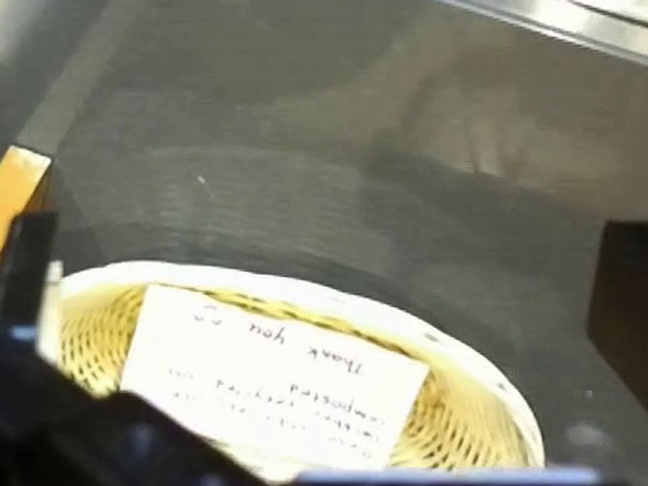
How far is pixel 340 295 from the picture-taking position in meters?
0.430

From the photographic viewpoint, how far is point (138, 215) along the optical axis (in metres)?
0.430

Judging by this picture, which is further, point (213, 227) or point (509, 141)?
point (213, 227)

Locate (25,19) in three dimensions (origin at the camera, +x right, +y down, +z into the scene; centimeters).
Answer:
(-11.8, -8.8, 37.9)

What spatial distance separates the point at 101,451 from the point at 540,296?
366mm

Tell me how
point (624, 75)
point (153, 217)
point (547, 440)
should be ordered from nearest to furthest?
point (624, 75)
point (153, 217)
point (547, 440)

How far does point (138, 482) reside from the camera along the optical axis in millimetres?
87

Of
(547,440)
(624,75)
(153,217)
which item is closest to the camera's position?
(624,75)

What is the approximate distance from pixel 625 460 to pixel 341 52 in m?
0.232

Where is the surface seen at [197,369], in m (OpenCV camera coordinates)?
(-0.058, 0.057, 0.458)

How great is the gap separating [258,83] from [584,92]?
12.0 cm

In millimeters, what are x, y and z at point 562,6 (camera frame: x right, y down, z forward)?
(87, -89, 386)

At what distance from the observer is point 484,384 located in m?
0.426

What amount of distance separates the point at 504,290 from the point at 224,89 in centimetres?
14.5

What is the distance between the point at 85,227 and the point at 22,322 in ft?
1.057

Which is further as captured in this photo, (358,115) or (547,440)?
(547,440)

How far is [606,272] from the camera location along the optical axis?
6.70 inches

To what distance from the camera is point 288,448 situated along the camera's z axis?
1.575 ft

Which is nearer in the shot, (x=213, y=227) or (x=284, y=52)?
(x=284, y=52)

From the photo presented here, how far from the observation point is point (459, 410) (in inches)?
17.76

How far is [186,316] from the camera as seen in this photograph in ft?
1.449

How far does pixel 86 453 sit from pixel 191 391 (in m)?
0.380

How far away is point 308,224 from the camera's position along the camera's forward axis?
0.428 meters
